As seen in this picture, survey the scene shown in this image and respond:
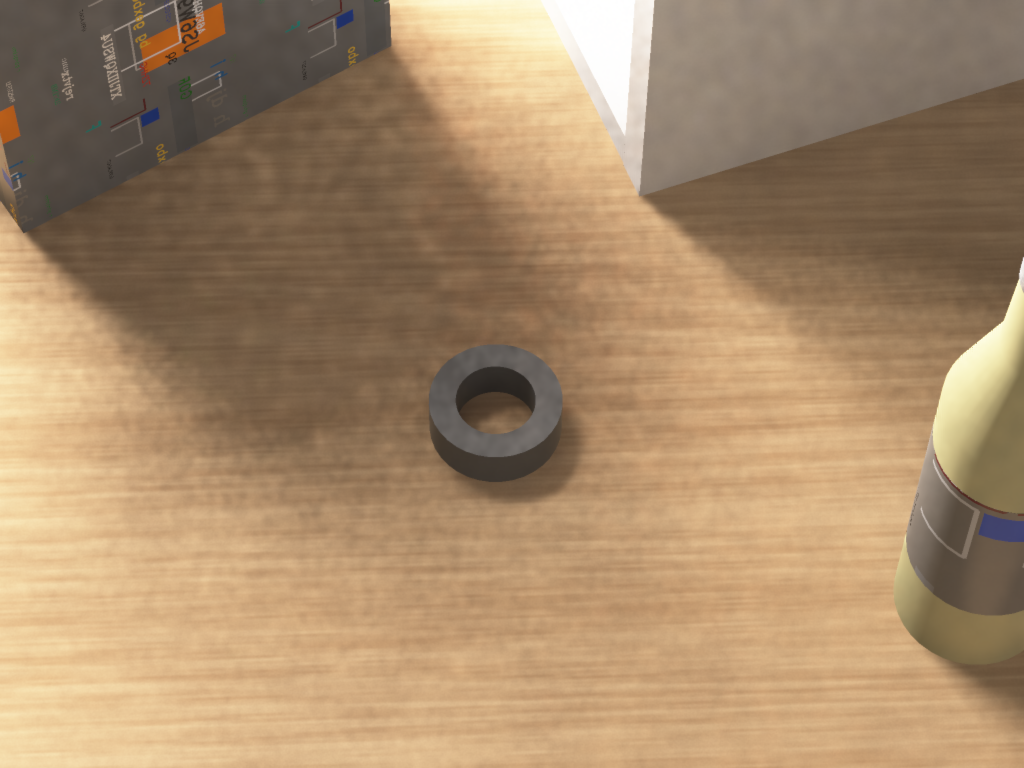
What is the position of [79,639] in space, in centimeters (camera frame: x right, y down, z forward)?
(-16.6, 9.8, 108.2)

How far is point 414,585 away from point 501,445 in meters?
0.065

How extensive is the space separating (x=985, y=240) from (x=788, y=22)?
133 mm

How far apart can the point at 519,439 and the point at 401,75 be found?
0.207m

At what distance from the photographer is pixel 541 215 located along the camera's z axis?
1.193m

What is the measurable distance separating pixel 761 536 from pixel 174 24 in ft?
1.033

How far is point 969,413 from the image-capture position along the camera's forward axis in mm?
963

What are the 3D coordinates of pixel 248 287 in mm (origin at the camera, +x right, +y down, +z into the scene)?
(-110, -40, 1172)

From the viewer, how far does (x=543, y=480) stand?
3.681ft

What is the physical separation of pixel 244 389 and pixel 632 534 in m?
0.170

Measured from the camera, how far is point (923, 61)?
3.922 feet

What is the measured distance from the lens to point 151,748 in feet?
3.468

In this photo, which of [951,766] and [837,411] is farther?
[837,411]

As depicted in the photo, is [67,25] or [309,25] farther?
[309,25]

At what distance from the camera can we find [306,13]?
1.188 meters

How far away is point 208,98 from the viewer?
1.192 meters

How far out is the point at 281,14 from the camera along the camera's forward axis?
117.9 cm

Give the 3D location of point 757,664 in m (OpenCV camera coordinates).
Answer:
(0.094, 0.108, 1.078)

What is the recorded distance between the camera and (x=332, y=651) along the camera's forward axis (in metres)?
1.080

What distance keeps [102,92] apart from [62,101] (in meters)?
0.019
